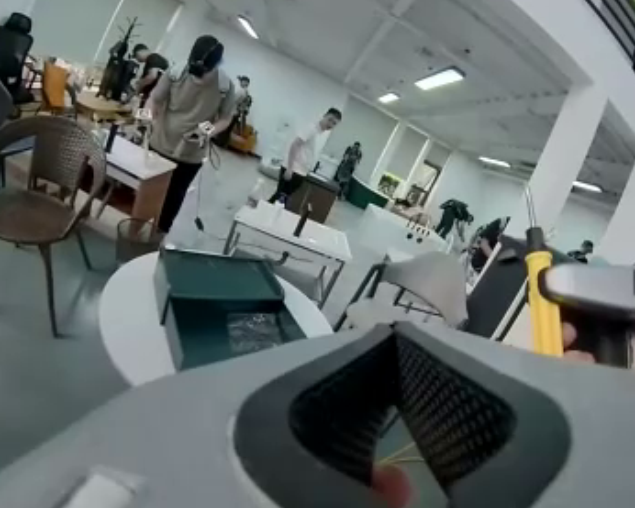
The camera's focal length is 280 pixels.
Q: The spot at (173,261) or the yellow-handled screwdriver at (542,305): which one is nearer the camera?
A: The yellow-handled screwdriver at (542,305) is nearer the lens.
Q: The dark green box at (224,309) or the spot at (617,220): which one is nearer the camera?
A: The dark green box at (224,309) is nearer the lens.
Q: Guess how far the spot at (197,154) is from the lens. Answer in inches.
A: 73.9 inches, roughly.
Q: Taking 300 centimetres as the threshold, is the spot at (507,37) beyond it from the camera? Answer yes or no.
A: no
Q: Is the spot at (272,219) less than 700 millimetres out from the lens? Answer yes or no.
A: no
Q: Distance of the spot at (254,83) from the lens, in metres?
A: Maybe 4.764 metres.
